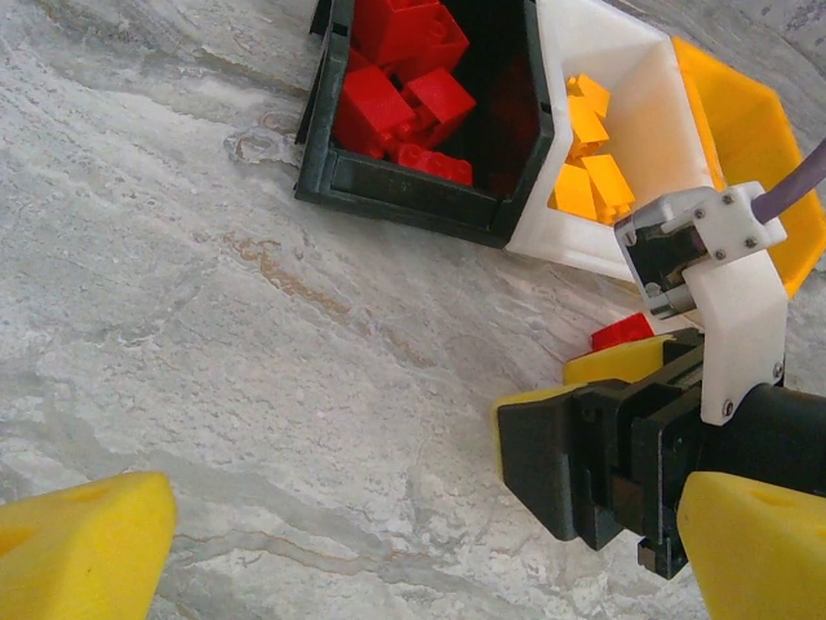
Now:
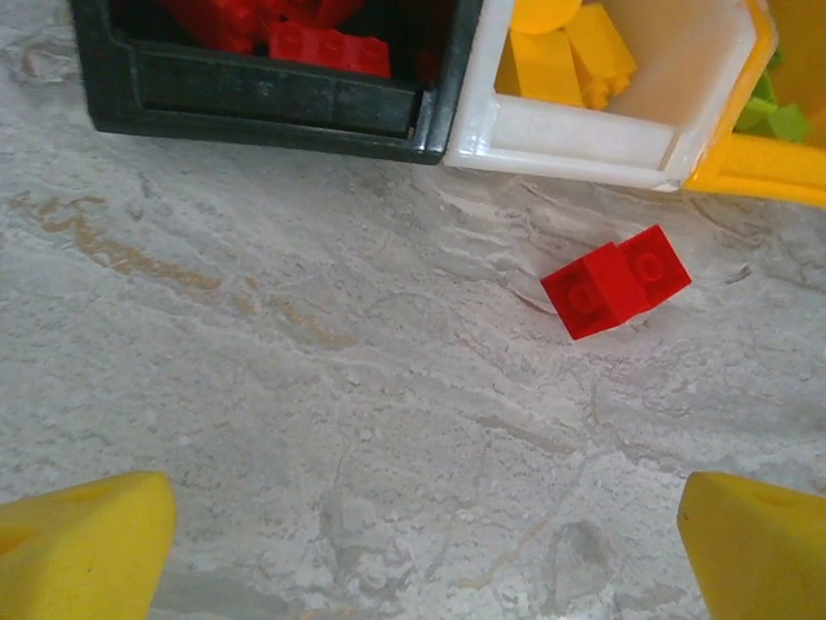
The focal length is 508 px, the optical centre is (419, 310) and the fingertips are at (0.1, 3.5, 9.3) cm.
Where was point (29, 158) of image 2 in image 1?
[235, 210]
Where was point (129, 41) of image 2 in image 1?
[336, 150]
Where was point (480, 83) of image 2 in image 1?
[539, 200]
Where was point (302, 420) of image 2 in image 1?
[397, 413]
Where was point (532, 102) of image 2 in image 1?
[567, 215]
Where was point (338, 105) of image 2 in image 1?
[447, 202]
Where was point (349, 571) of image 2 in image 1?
[423, 526]
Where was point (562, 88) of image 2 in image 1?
[583, 207]
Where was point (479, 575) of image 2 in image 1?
[512, 546]
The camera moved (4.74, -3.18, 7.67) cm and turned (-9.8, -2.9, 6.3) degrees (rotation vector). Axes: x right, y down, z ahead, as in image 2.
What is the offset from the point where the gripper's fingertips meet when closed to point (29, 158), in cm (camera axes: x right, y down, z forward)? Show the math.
Match in image 1: (235, 210)
Lens distortion: small
Without the rotation = (235, 210) rotated by (9.8, 2.9, -6.3) degrees = (241, 139)
Shift in x = 241 − 29 = 212 px
Pixels from centre = 241 − 419 = -178 px
Depth = (focal length × move right − pixels from centre × move ahead) / shift = (508 × 4.74 − (-178) × 7.67) / 212 = (2407.92 − (-1365.26)) / 212 = 3773.18 / 212 = 17.8 cm
Right of the camera ≈ -13.9 cm
Down from the camera ≈ -5.4 cm
Offset = (right, down, depth) − fingertips = (-13.9, -5.4, 17.8) − (0.1, 3.5, 9.3) = (-14.0, -8.9, 8.5) cm
Would closing now pinch that exact spot? no
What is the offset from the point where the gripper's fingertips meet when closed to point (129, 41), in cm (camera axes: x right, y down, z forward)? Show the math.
Match in image 1: (336, 150)
Lens distortion: small
Without the rotation = (336, 150) rotated by (9.8, 2.9, -6.3) degrees = (334, 60)
Shift in x = 334 − 129 = 205 px
Pixels from centre = 334 − 419 = -85 px
Depth = (focal length × move right − pixels from centre × move ahead) / shift = (508 × 4.74 − (-85) × 7.67) / 205 = (2407.92 − (-651.95)) / 205 = 3059.87 / 205 = 14.9 cm
Right of the camera = (x − centre x) × depth / focal length = (129 − 419) × 14.9 / 508 = -8.5 cm
Down from the camera = (y − centre y) × depth / focal length = (41 − 310) × 14.9 / 508 = -7.9 cm
Offset = (right, down, depth) − fingertips = (-8.5, -7.9, 14.9) − (0.1, 3.5, 9.3) = (-8.6, -11.4, 5.6) cm
Would closing now pinch that exact spot? no
